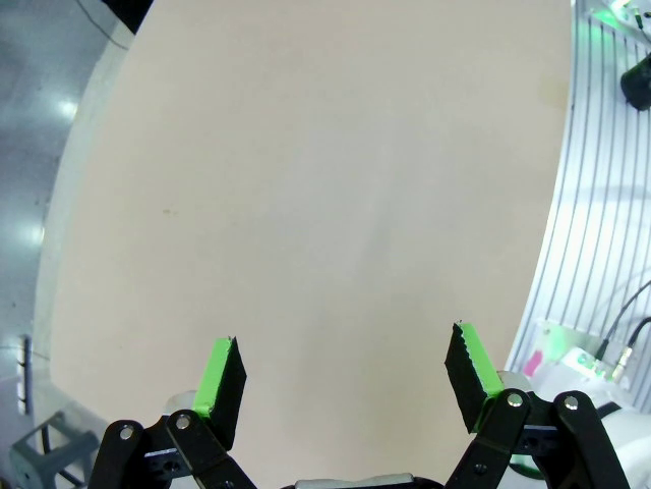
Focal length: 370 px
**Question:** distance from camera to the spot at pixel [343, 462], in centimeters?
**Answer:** 39.4

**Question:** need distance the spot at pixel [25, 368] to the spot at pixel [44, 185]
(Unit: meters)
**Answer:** 1.050

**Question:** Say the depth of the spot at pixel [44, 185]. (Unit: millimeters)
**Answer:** 1509

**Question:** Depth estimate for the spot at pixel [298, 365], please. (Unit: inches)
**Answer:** 15.9

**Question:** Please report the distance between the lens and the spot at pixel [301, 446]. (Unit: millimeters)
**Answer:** 401

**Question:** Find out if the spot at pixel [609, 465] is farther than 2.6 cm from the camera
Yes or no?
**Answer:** yes

